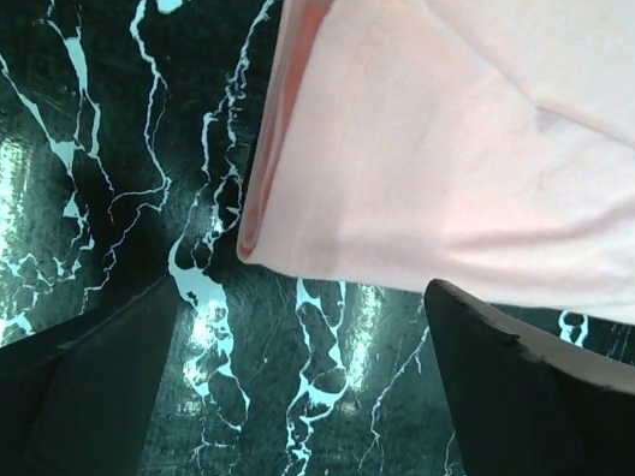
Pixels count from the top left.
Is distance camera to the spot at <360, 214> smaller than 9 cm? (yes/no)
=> no
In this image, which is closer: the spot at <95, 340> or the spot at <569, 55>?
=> spot at <95, 340>
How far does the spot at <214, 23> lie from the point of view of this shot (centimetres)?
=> 17.0
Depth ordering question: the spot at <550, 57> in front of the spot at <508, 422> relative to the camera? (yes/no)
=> no
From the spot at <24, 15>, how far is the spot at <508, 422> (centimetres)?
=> 18.0
